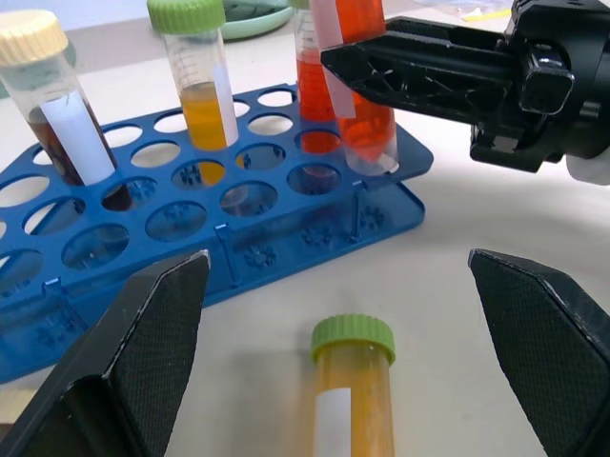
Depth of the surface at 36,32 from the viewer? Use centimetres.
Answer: Its depth is about 15.6 centimetres.
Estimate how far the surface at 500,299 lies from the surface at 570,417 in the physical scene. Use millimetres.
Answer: That's roughly 28 millimetres.
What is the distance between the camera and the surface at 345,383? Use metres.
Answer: 0.139 metres from the camera.
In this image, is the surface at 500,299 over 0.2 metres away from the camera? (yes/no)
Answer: no
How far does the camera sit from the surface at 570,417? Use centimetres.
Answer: I'd say 6.5 centimetres.
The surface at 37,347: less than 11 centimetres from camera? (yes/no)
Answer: no
